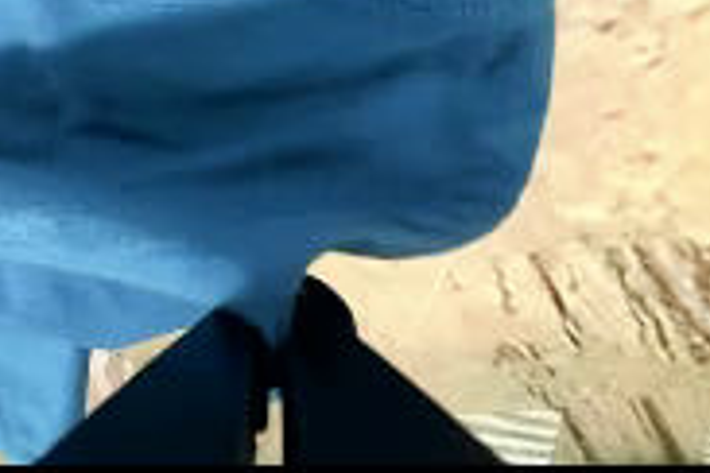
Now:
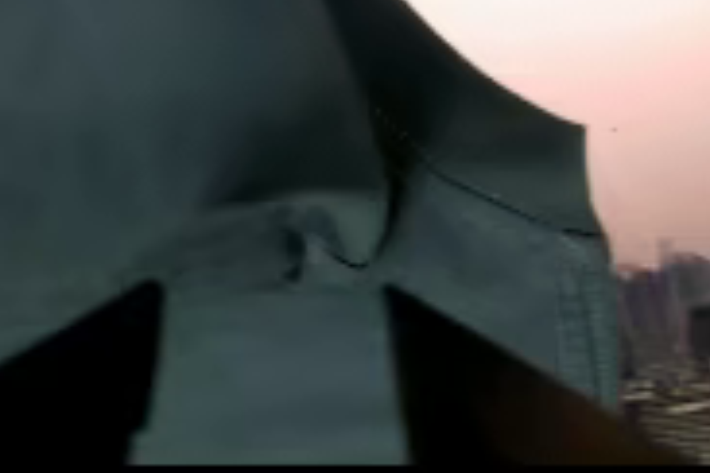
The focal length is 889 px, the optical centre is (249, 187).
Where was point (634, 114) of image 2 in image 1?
out of view
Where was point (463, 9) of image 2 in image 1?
out of view
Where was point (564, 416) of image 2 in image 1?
on the gripper
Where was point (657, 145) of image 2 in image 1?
out of view
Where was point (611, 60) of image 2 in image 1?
out of view
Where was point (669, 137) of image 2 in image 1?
out of view
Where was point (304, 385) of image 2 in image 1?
out of view
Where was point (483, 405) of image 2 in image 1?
on the gripper
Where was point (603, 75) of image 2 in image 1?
out of view
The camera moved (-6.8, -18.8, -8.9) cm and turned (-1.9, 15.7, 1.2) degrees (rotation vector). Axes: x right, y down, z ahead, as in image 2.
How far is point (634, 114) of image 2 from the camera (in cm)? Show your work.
Same point in image 1: out of view, so can't triangulate
Depth ≈ 20.5 cm
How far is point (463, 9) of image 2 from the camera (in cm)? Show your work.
Same point in image 1: out of view, so can't triangulate
Depth ≈ 19.9 cm
